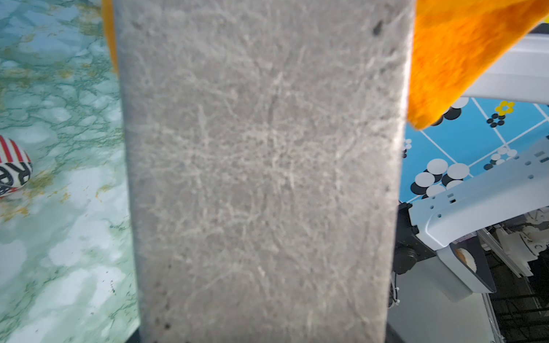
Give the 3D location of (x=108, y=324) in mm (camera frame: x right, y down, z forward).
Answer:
(-168, 144, 237)

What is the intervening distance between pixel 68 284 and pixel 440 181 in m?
0.880

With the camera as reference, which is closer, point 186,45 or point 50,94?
point 186,45

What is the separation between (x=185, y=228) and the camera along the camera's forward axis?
0.182 feet

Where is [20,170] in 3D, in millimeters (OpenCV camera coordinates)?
(-263, -1, 237)

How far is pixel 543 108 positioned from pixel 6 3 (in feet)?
3.476

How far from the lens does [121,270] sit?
0.874ft

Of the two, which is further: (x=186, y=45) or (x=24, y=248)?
(x=24, y=248)

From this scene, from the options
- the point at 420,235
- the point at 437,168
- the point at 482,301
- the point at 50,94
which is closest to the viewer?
the point at 50,94

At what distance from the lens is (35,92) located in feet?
0.994

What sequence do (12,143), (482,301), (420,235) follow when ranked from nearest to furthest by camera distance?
(12,143), (420,235), (482,301)

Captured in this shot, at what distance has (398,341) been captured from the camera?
7.1 centimetres

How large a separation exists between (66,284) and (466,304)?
95.5cm

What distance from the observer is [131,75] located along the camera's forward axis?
5.0cm

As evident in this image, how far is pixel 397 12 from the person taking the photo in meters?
0.054

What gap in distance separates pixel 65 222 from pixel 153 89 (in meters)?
0.298

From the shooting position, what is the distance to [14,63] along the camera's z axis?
304 mm

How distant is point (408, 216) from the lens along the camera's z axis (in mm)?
412

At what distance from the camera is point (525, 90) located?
235 mm

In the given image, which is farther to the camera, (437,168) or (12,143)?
(437,168)

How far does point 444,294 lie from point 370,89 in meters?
0.855

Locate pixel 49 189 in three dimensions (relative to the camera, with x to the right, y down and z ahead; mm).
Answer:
(-255, 19, 261)

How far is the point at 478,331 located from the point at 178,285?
37.76 inches
